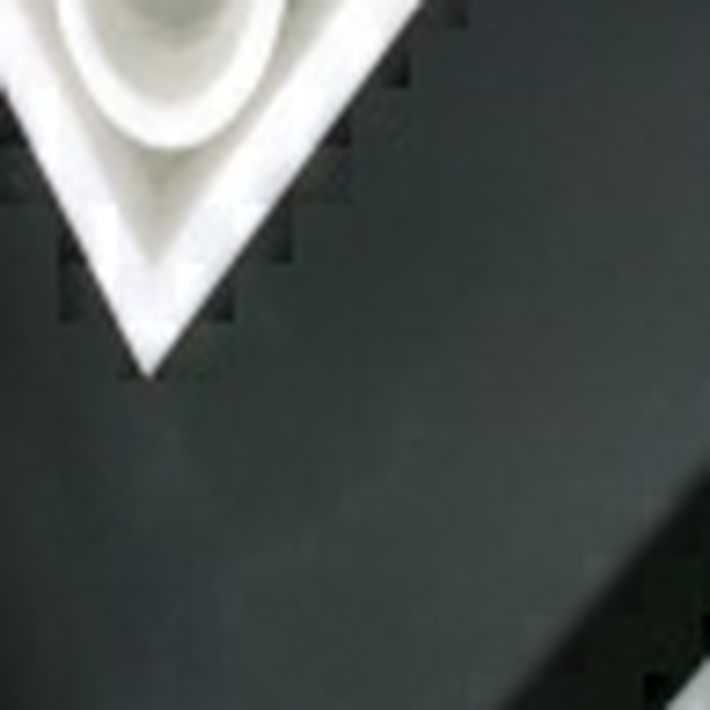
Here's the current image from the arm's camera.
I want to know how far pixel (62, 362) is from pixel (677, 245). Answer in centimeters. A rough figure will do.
10
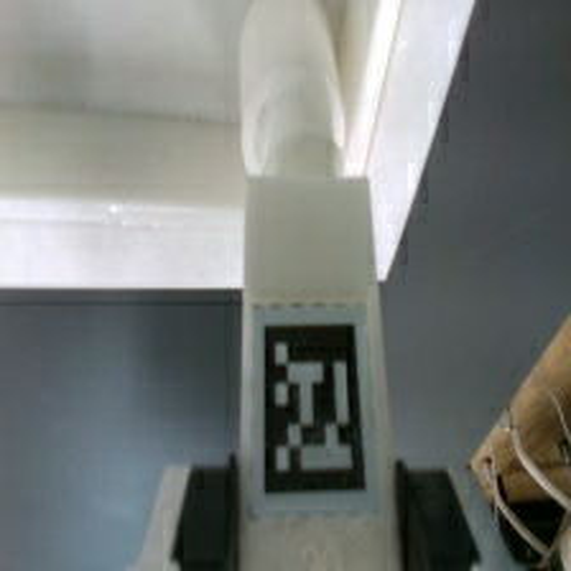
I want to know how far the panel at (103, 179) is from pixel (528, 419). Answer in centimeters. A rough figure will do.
228
